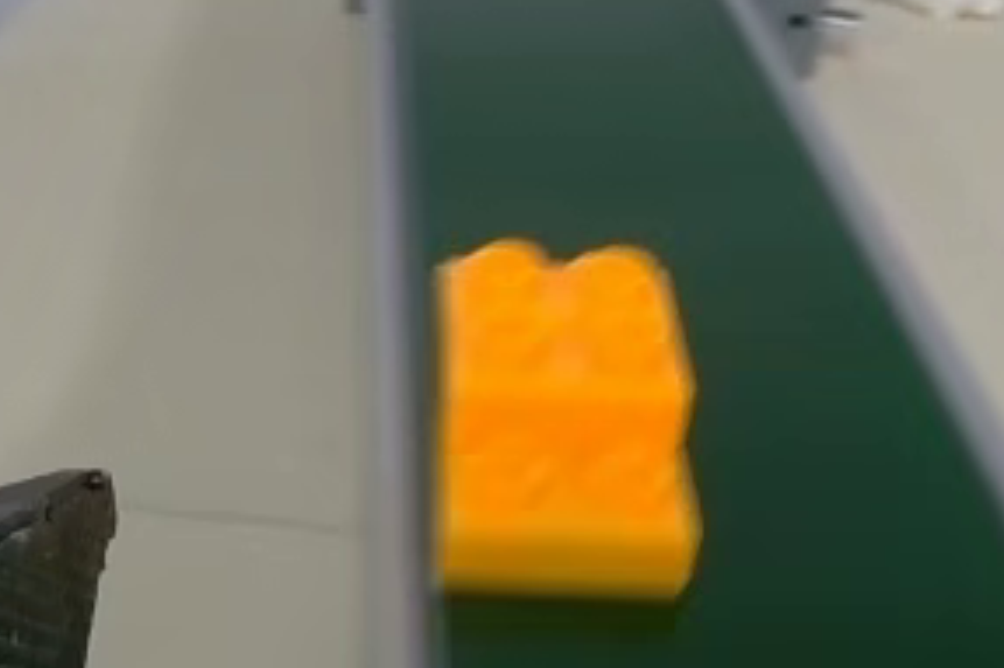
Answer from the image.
Planning a pinch grasp on the block seen at (564, 400): how wide is it (metres)?
=> 0.029
Let me know the depth of the block seen at (564, 400). Use metres.
=> 0.163
